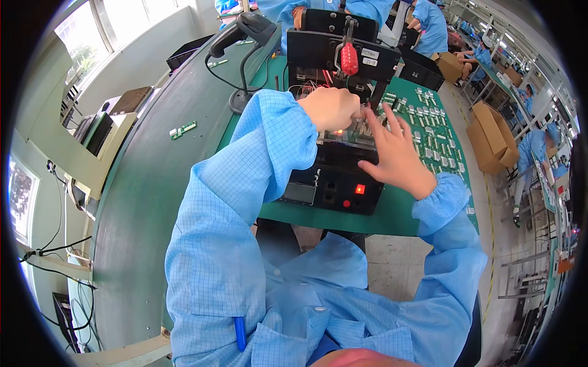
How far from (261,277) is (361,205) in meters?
0.264

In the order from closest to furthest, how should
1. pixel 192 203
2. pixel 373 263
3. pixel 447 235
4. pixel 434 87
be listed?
pixel 192 203 < pixel 447 235 < pixel 373 263 < pixel 434 87

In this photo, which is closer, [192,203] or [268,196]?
[192,203]

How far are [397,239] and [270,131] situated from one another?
49.27 inches

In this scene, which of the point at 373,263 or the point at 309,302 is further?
the point at 373,263

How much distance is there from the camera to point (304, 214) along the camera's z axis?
41.0 cm

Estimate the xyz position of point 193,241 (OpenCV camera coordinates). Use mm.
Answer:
(-124, 70, 190)

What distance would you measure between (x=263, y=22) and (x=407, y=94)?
612 mm

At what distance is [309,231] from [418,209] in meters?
0.902

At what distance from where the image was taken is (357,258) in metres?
0.549

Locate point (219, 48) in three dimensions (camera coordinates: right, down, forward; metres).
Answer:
(-0.195, -0.328, 0.351)

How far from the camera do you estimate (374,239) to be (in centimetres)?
113.2

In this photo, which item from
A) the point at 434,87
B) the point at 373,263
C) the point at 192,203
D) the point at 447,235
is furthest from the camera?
the point at 434,87

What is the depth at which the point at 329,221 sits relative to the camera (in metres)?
0.401

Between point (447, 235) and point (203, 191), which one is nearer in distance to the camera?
point (203, 191)

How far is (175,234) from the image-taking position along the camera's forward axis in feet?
0.651

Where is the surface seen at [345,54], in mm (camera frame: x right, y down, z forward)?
(60, -160, 193)

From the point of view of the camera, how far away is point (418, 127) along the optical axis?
0.534 metres

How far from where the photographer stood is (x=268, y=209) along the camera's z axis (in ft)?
1.349

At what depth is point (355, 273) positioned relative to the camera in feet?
1.711

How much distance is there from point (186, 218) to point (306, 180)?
245 millimetres

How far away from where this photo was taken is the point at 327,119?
0.781 ft

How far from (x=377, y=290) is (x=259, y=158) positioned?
1.160 meters
